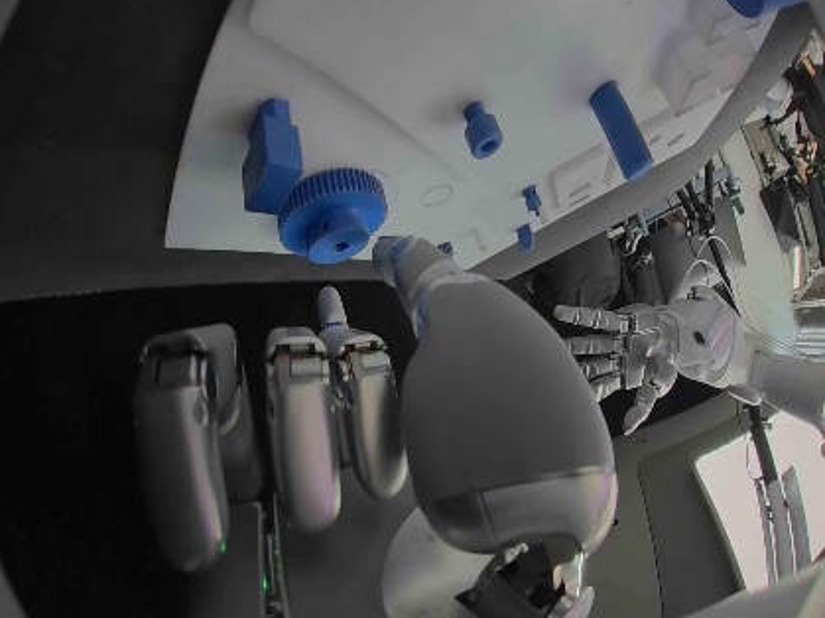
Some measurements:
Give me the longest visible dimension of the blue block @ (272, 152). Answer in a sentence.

The length of the blue block @ (272, 152) is about 3.0 centimetres.

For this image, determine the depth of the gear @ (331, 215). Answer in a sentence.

The distance from the camera to the gear @ (331, 215) is 12.1 centimetres.

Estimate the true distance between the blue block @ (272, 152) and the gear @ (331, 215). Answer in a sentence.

The direct distance between the blue block @ (272, 152) and the gear @ (331, 215) works out to 5.7 centimetres.

